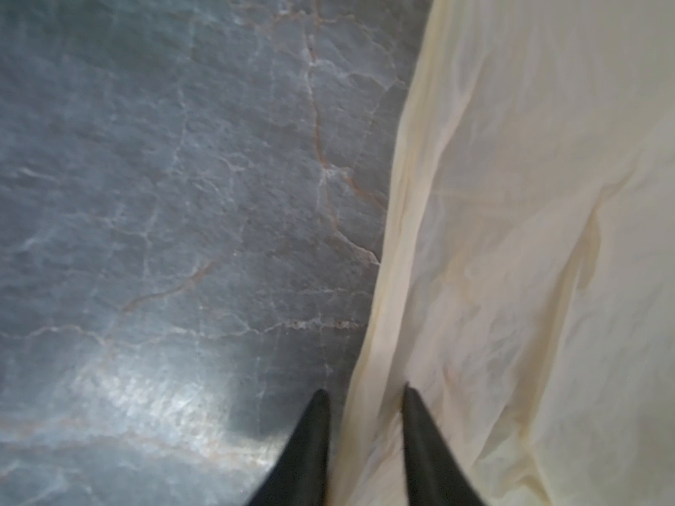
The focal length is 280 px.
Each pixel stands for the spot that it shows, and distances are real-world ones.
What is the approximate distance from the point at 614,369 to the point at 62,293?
215mm

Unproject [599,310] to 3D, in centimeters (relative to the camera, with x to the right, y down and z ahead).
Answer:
(11.6, 2.4, 11.5)

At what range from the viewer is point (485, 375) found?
112 millimetres

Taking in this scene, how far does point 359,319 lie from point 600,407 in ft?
0.396

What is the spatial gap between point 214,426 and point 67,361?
48 mm

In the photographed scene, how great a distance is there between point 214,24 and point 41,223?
0.255ft

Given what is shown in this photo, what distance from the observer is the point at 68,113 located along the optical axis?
0.092 m

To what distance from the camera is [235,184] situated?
0.326 feet

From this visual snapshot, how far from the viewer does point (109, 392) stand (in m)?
0.100

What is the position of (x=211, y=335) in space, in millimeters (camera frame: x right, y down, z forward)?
(-42, 26, 102)

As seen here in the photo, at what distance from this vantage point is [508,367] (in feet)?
0.368

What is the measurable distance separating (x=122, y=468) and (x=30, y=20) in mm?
130

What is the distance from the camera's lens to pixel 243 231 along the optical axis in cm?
10.1

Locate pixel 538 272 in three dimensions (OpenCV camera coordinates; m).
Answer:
(0.083, 0.007, 0.109)

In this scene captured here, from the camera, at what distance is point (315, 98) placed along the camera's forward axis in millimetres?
100

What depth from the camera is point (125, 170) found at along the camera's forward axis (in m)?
0.095

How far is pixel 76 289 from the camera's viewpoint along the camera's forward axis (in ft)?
0.316

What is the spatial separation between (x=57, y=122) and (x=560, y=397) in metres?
0.206
